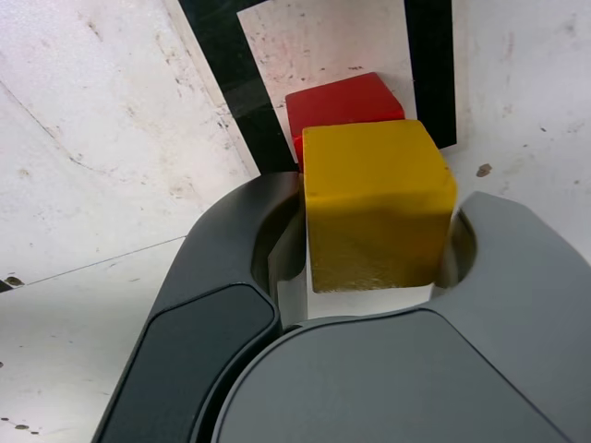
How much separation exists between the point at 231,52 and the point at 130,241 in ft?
0.393

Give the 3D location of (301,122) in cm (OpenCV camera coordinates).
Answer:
(0.3, -3.7, 13.5)

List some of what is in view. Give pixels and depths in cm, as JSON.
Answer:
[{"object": "yellow cube", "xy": [369, 175], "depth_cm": 9.4}, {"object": "red cube", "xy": [341, 102], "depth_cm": 13.9}]

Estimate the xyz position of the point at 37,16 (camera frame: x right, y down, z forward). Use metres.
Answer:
(-0.092, -0.074, 0.129)

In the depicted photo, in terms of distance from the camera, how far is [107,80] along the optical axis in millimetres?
146

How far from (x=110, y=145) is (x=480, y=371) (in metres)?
0.168

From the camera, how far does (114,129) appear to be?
159 millimetres

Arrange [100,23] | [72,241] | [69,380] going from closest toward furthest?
[100,23], [72,241], [69,380]

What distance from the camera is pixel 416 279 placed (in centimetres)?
10.6

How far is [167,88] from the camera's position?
0.150m

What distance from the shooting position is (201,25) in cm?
13.6

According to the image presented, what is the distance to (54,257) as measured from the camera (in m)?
0.206

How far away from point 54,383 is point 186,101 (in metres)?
0.280

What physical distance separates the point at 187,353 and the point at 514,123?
184mm

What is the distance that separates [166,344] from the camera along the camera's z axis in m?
0.066

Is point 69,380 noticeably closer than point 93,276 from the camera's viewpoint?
No

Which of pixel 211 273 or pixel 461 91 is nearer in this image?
pixel 211 273

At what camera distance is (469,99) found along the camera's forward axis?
16.5cm
